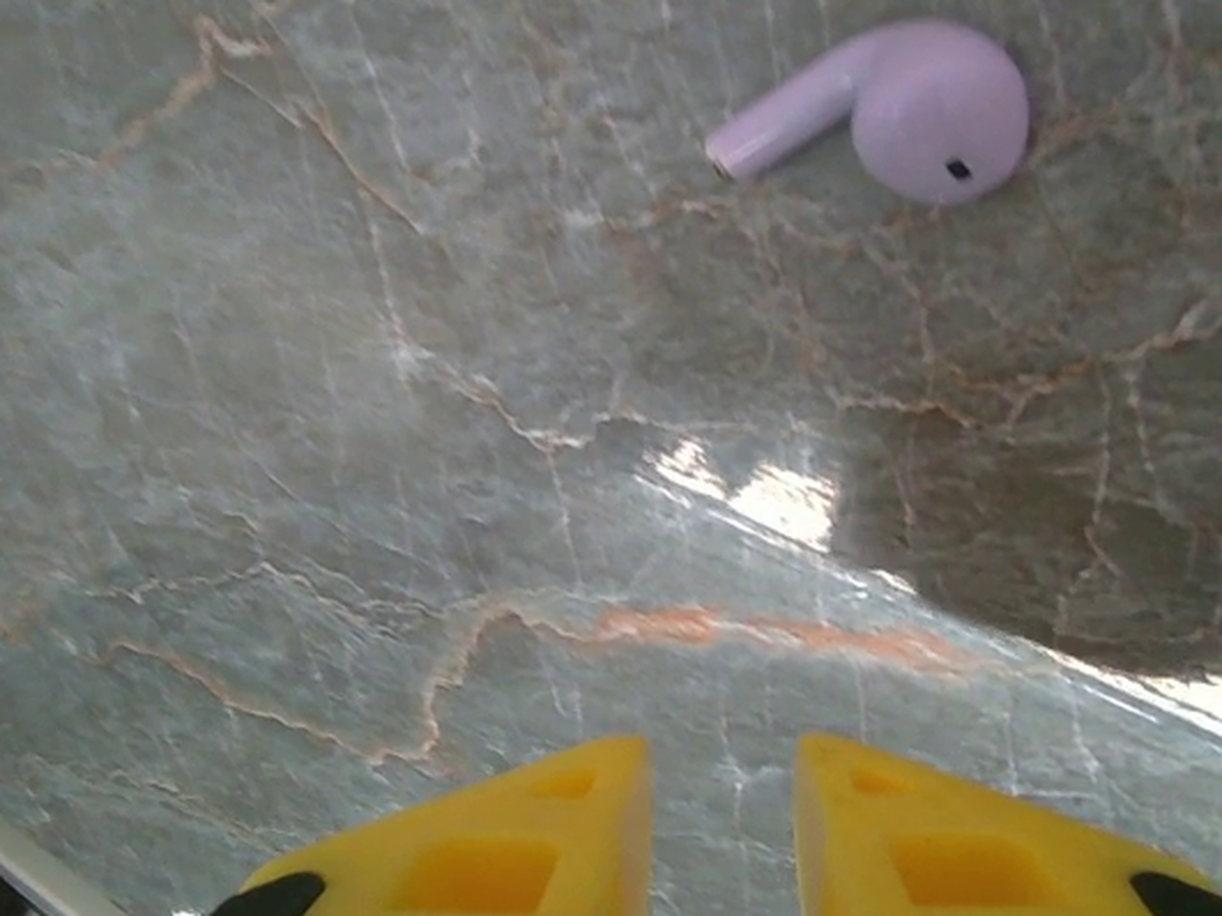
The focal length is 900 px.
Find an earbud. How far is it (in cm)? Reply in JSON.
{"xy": [933, 93], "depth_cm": 7.9}
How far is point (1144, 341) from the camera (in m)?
0.089
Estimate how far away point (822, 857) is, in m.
0.071
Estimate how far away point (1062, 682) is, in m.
0.104
